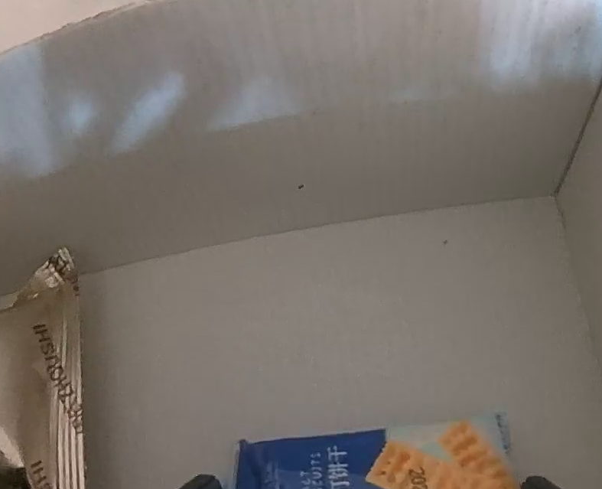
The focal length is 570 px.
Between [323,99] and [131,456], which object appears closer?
[323,99]

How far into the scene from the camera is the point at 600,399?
0.16 m

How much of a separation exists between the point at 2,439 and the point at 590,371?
190mm

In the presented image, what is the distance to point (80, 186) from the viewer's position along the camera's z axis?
16.9cm

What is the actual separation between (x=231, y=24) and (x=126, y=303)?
0.382ft

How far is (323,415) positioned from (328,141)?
8.5 centimetres

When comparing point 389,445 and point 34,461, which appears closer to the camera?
point 389,445

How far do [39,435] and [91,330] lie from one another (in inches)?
2.05

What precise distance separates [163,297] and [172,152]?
0.204 ft

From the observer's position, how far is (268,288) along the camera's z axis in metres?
0.20

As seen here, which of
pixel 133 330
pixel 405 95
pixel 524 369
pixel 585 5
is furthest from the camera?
pixel 133 330

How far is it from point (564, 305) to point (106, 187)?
15.5cm

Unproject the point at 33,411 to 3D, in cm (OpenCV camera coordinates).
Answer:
(-8.6, 4.8, 16.0)

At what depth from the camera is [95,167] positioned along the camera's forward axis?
16.4 centimetres

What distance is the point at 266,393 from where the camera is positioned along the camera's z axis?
0.18m

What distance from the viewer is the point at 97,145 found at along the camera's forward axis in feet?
0.51

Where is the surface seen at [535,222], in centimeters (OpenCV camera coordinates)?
(8.4, -1.0, 19.3)

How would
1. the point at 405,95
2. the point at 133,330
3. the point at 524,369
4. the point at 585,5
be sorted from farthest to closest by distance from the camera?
the point at 133,330, the point at 524,369, the point at 405,95, the point at 585,5

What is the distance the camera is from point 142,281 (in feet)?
0.68

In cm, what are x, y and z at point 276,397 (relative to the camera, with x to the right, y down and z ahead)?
(-0.8, 4.9, 18.1)

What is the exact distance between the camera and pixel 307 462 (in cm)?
12.8

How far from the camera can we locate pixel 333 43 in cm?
13.4

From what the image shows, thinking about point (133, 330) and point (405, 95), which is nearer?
point (405, 95)
